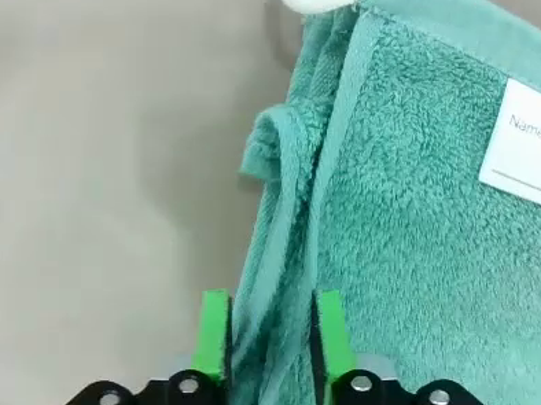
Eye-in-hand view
Report the depth value at the folded layers @ <271, 361>. [centimetres] Return JSON.
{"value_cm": 15.0}

camera to the white name tag @ <534, 162> distance pls
[centimetres] Return JSON.
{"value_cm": 13.1}

In this picture, how far from the camera is point <526, 332>? [centimetres] Return JSON.
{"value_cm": 15.2}

From where this photo was taken, how far away is point <530, 346>? [centimetres] Return JSON.
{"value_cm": 15.4}

Work out whether point <345, 103> or point <110, 210> is the more distant one. Return JSON.
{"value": "point <110, 210>"}

